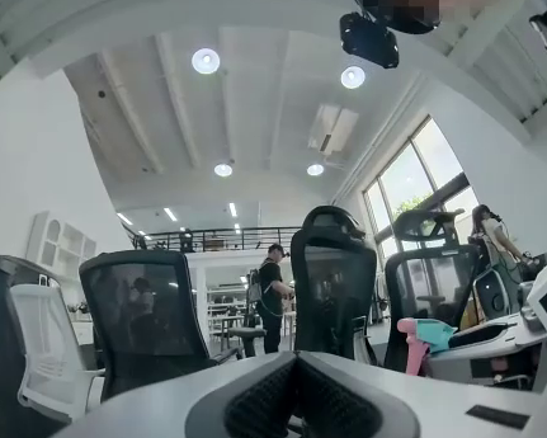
* **the bottle at pixel [432, 334] range from camera (metres):** 0.14
* **camera range gap pixel [215, 306] over pixel [400, 121] (metres):** 1.49
* **estimated 3D distance, pixel [400, 121] to the bottle at pixel [432, 334] (metres):** 5.02
* **pixel [152, 206] depth value (metres):** 6.09
* **camera range to pixel [248, 160] (metres):** 6.45
* **pixel [441, 132] ↔ pixel [152, 206] distance (metres):** 8.12
* **pixel [413, 123] distance from viewpoint (metres):** 3.51
* **pixel [441, 132] observed depth (metres):** 3.05
